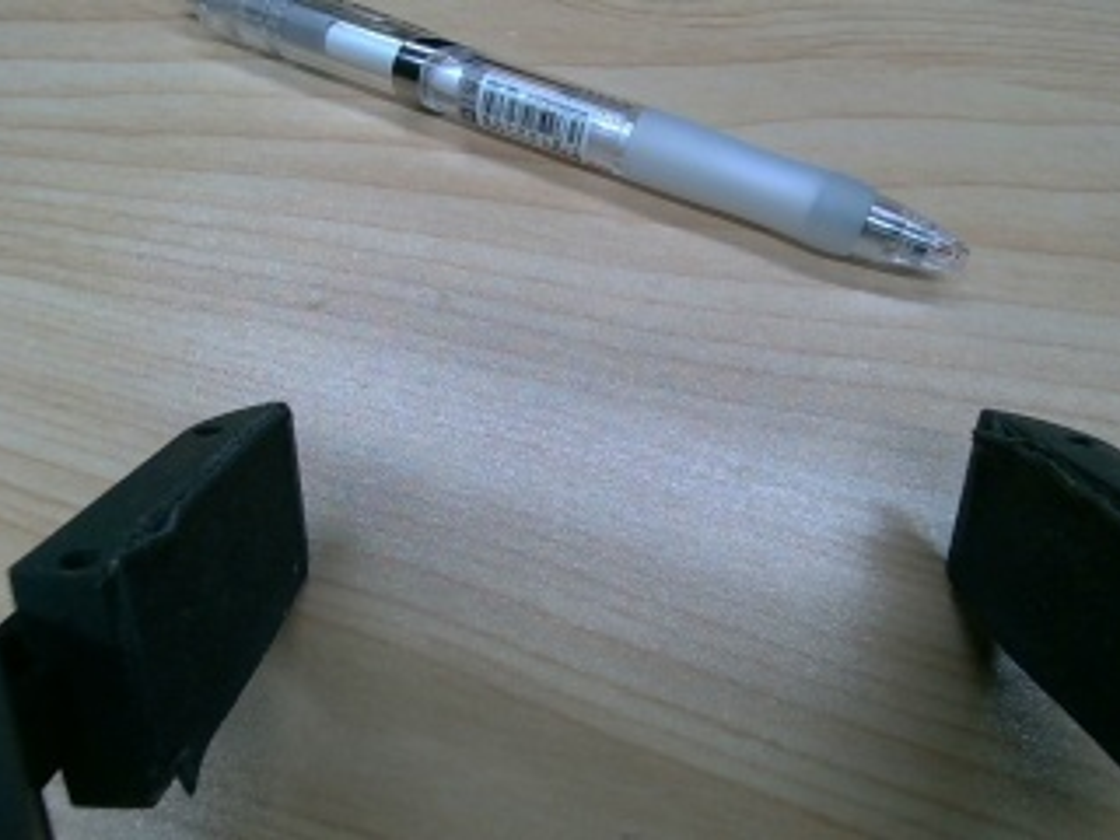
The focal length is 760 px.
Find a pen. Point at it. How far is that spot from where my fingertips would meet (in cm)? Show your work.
Where the fingertips would meet: pixel (622, 463), depth ≈ 11.2 cm
Pen: pixel (575, 120), depth ≈ 12.2 cm
Ahead = object depth - fingertip depth = 12.2 - 11.2 = 1.0 cm
Right of the fingertips ≈ -0.7 cm
Down from the fingertips ≈ -5.5 cm
Distance = √(ahead² + right² + down²) = √(1.0² + (-0.7)² + (-5.5)²) = 5.6 cm
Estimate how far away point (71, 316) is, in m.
0.117
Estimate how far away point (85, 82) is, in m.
0.140
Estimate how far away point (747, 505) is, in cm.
10.4
